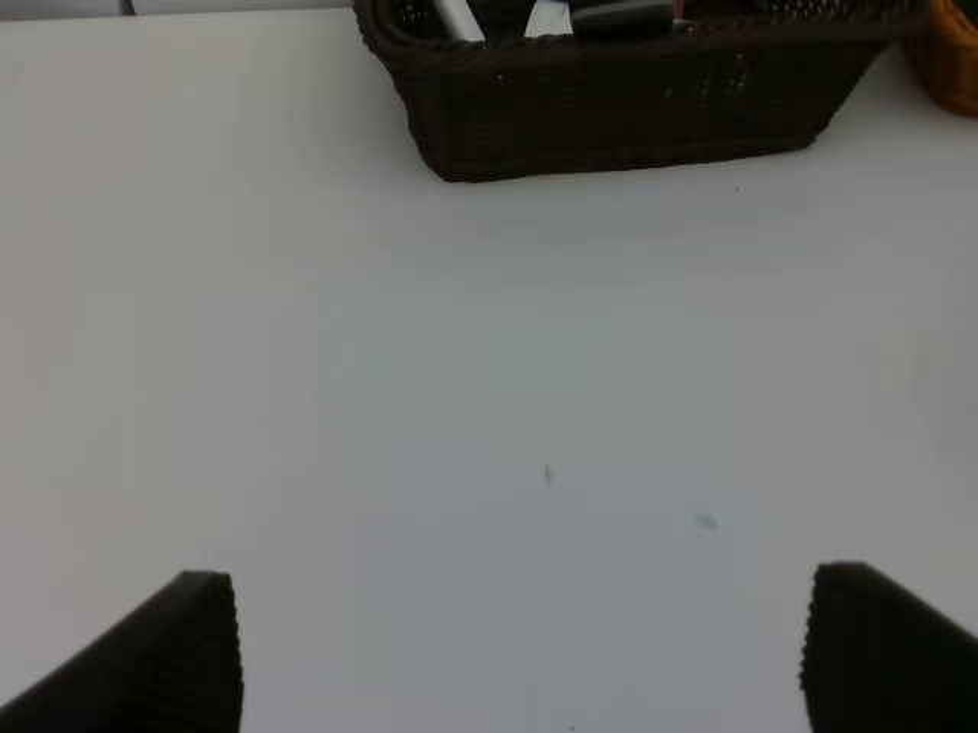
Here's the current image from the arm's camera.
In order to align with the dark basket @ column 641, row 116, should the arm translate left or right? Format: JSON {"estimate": "right"}
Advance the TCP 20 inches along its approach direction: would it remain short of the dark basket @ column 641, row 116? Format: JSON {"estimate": false}
